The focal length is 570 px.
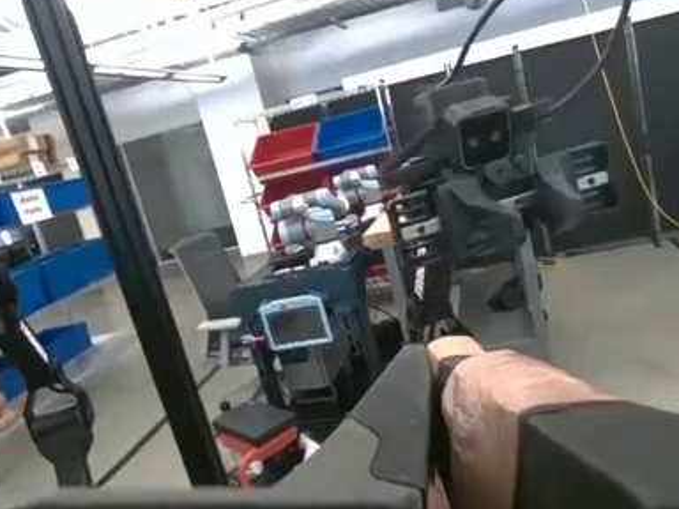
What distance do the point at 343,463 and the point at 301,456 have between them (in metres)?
2.616

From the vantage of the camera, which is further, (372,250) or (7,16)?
(7,16)

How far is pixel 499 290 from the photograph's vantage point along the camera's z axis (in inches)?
130.88

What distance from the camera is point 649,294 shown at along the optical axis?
364.1 centimetres

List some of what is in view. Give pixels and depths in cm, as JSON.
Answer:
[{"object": "tan strip", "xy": [483, 414], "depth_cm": 7.2}]

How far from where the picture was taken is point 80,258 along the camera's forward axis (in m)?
4.471

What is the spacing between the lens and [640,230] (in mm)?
4616

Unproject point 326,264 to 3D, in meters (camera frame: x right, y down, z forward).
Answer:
(-0.056, 0.046, 2.591)

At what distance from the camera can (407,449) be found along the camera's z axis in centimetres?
6.4

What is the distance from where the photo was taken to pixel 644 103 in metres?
4.327

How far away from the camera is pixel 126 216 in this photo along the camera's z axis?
60.6 cm

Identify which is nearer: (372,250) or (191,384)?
(191,384)

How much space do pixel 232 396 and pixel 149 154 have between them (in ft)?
9.386

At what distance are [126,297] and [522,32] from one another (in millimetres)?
4819

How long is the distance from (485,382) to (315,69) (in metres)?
5.496

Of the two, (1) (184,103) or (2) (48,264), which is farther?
(1) (184,103)

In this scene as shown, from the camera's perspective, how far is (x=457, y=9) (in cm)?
497.0

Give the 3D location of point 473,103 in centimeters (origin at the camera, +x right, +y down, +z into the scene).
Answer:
(11.1, -12.5, 47.1)
